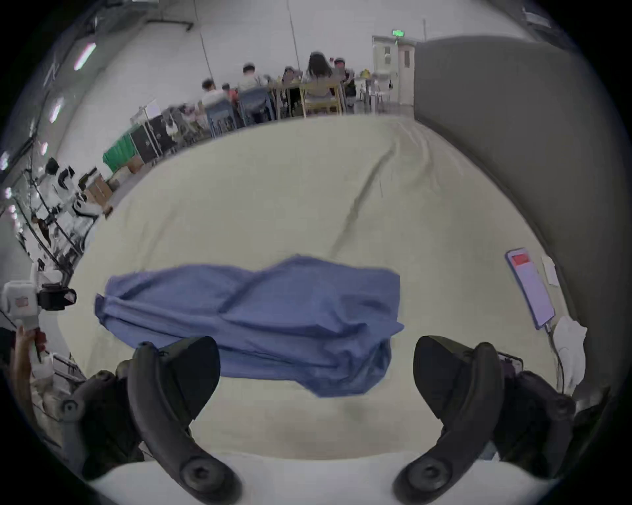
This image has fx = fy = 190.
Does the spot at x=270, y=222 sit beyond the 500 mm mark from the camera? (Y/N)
N

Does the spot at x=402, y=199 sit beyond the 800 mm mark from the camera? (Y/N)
N

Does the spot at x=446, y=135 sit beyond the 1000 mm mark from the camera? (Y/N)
N

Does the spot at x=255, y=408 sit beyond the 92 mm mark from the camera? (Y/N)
Y

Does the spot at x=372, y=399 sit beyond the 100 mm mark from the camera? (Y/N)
Y

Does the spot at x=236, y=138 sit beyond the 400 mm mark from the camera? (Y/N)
Y

